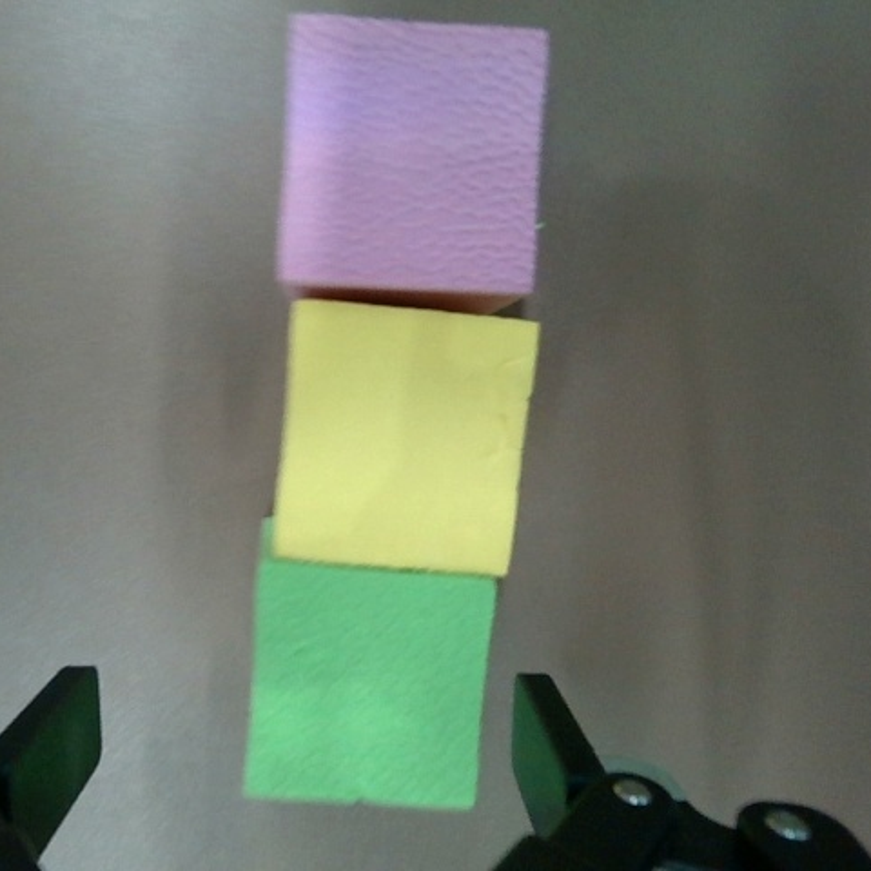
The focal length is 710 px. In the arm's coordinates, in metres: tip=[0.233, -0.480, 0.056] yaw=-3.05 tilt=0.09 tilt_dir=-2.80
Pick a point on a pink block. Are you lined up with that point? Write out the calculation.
Pink block: at (412, 118)
Going straight down, the gripper lands at: (307, 692)
Gap right in the image: about 0.027 m
Gap up in the image: about 0.136 m
Image right, in the arm's axes = (cos(yaw), sin(yaw)) = (cos(-3.05), sin(-3.05)) = (-0.996, -0.091)
Image up, in the arm's axes = (-sin(yaw), cos(yaw)) = (0.091, -0.996)
Move = gap right * image right + gap up * image up = 0.027 * (-0.996, -0.091) + 0.136 * (0.091, -0.996) = (-0.015, -0.138) m
Goal = tip + move = (0.233, -0.480) + (-0.015, -0.138) = (0.218, -0.618) m
Length of the move = sqrt((-0.015)^2 + (-0.138)^2) = 0.139 m
Lined up (within 0.02 m)? 0.139 >= 0.02, so no
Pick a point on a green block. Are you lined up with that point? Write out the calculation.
Green block: at (369, 654)
Going straight down, the gripper lands at: (307, 692)
Gap right in the image: about 0.015 m
Gap up in the image: about 0.010 m
Image right, in the arm's axes = (cos(yaw), sin(yaw)) = (cos(-3.05), sin(-3.05)) = (-0.996, -0.091)
Image up, in the arm's axes = (-sin(yaw), cos(yaw)) = (0.091, -0.996)
Move = gap right * image right + gap up * image up = 0.015 * (-0.996, -0.091) + 0.010 * (0.091, -0.996) = (-0.014, -0.011) m
Goal = tip + move = (0.233, -0.480) + (-0.014, -0.011) = (0.219, -0.491) m
Length of the move = sqrt((-0.014)^2 + (-0.011)^2) = 0.018 m
Lined up (within 0.02 m)? 0.018 < 0.02, so yes
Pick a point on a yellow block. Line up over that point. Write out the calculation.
Yellow block: at (405, 398)
Going straight down, the gripper lands at: (307, 692)
Gap right in the image: about 0.025 m
Gap up in the image: about 0.072 m
Image right, in the arm's axes = (cos(yaw), sin(yaw)) = (cos(-3.05), sin(-3.05)) = (-0.996, -0.091)
Image up, in the arm's axes = (-sin(yaw), cos(yaw)) = (0.091, -0.996)
Move = gap right * image right + gap up * image up = 0.025 * (-0.996, -0.091) + 0.072 * (0.091, -0.996) = (-0.018, -0.074) m
Goal = tip + move = (0.233, -0.480) + (-0.018, -0.074) = (0.215, -0.554) m
Length of the move = sqrt((-0.018)^2 + (-0.074)^2) = 0.076 m
Already lined up (within 0.02 m)? 0.076 >= 0.02, so no
